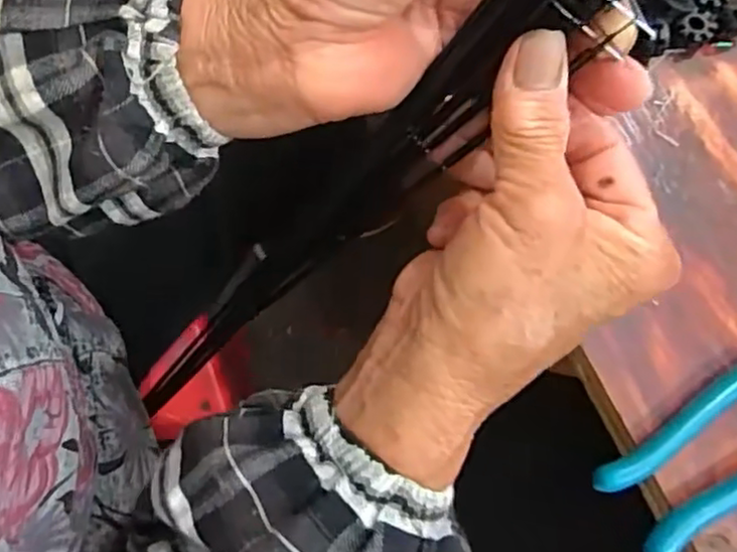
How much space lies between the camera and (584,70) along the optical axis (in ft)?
0.75

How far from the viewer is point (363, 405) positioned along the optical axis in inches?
9.25

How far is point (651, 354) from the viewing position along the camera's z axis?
30.7 cm

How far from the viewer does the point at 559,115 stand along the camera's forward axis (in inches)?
8.66

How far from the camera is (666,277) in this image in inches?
9.15

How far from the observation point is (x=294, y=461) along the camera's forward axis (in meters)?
0.22

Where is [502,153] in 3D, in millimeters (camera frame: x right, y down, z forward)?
(41, -39, 220)

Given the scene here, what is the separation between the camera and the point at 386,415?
8.91 inches

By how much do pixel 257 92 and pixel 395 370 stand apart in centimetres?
10.5

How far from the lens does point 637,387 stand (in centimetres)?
30.1

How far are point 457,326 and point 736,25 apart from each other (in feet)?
0.78

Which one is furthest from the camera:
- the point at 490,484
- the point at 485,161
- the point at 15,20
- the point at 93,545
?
the point at 490,484

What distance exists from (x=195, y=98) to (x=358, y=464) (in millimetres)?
137

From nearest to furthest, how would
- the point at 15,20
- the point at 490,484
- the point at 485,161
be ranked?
1. the point at 15,20
2. the point at 485,161
3. the point at 490,484

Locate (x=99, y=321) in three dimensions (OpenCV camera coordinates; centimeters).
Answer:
(-15.7, 2.7, 37.4)

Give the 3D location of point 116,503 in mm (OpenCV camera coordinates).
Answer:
(-125, 111, 323)

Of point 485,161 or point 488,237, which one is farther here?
point 485,161

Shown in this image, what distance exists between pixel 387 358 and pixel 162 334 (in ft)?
1.29

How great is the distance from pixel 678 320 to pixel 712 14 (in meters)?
0.15

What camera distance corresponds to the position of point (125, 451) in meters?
0.34

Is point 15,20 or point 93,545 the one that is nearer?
point 15,20

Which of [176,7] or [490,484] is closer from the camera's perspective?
[176,7]

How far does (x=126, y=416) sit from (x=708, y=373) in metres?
0.28
